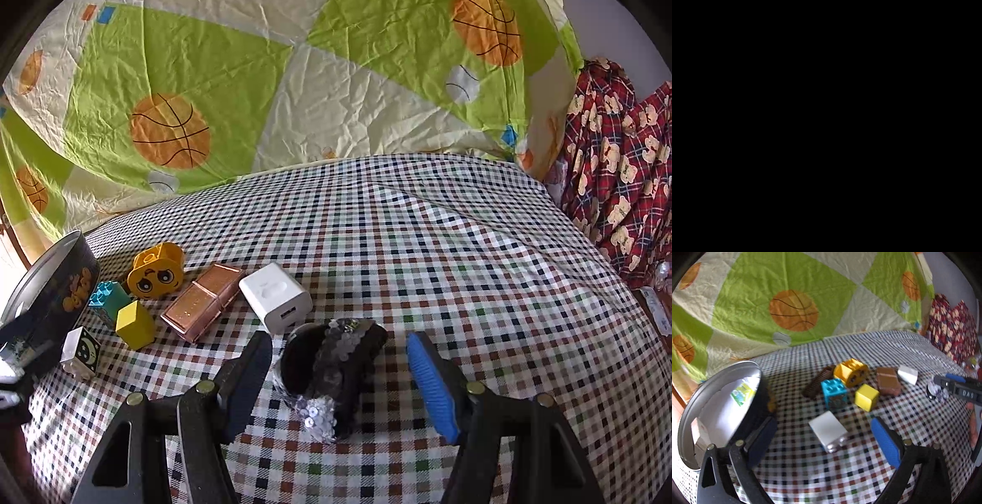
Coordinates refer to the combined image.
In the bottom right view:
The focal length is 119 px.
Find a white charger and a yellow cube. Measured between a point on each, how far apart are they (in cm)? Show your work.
White charger: pixel (907, 374), depth ≈ 20.2 cm
Yellow cube: pixel (866, 397), depth ≈ 16.2 cm
Offset in the image plane ≈ 12.0 cm
Depth offset = 20.2 − 16.2 = 4.0 cm
Straight-line distance = √(offset in the image plane² + depth offset²) = √(12.0² + 4.0²) = 12.6 cm
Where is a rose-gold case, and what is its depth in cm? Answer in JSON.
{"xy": [888, 381], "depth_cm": 19.8}
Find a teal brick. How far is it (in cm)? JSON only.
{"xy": [835, 393], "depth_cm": 16.4}
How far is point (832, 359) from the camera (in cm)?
31.2
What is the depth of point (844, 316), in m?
0.373
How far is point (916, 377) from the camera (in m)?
0.190
